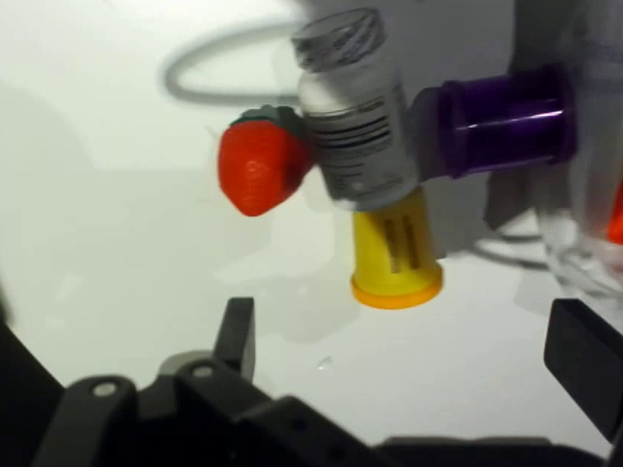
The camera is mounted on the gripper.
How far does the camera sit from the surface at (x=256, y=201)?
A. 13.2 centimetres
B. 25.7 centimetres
B. 25.7 centimetres
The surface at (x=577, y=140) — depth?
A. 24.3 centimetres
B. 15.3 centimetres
A. 24.3 centimetres
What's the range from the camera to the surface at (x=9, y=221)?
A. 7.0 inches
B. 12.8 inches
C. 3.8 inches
B. 12.8 inches
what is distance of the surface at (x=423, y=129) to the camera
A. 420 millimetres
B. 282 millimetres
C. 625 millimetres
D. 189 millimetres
B. 282 millimetres
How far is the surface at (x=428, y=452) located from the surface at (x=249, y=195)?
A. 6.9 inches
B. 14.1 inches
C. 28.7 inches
A. 6.9 inches
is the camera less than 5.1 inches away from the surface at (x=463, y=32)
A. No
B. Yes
A. No
